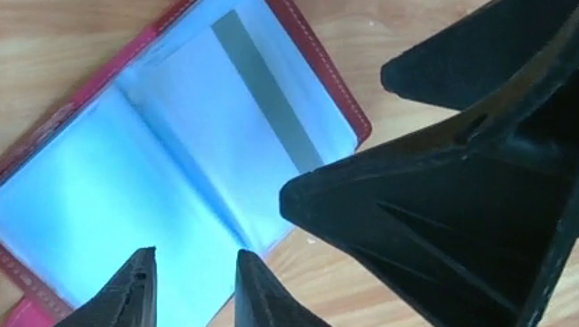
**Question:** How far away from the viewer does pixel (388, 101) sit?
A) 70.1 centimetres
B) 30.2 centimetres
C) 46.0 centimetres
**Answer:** B) 30.2 centimetres

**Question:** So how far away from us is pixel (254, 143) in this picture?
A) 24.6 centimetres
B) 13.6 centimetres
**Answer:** A) 24.6 centimetres

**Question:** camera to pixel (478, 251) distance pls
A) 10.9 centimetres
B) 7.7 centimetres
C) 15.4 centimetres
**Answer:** C) 15.4 centimetres

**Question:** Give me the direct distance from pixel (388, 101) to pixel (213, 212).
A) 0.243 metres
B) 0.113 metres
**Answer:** B) 0.113 metres

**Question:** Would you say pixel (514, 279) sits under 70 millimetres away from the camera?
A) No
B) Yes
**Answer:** A) No

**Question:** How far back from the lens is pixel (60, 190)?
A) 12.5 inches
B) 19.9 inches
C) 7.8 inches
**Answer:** C) 7.8 inches

